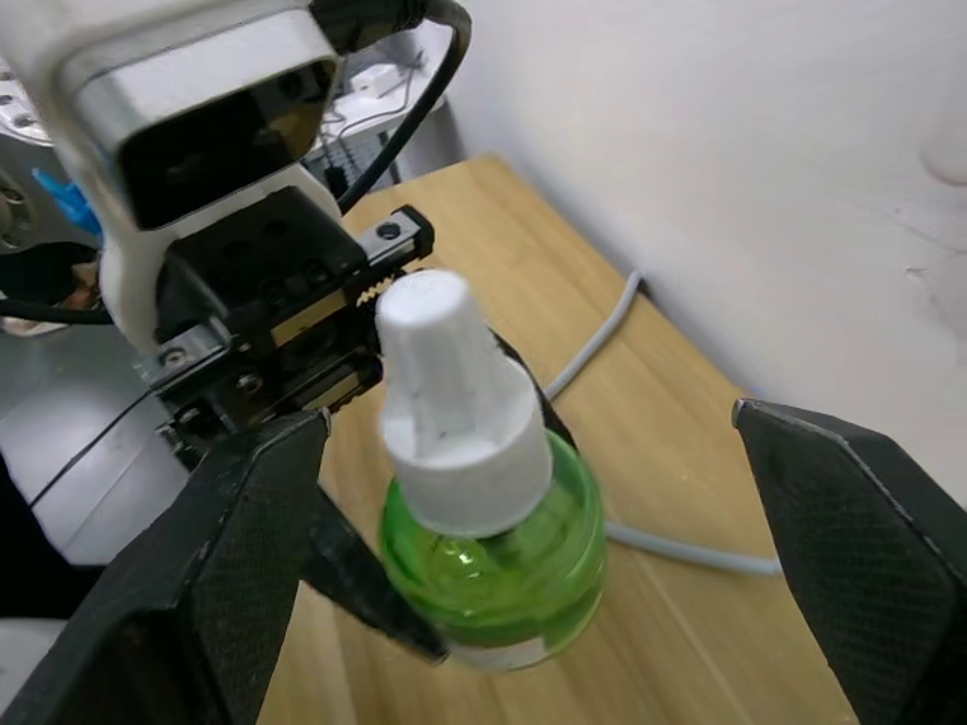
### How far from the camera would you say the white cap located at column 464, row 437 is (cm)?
10.1 cm

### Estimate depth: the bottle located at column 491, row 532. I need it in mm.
112 mm

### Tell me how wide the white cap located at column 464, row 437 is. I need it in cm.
2.8 cm

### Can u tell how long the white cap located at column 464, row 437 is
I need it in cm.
5.0 cm

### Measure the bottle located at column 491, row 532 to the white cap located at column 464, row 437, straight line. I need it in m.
0.022 m

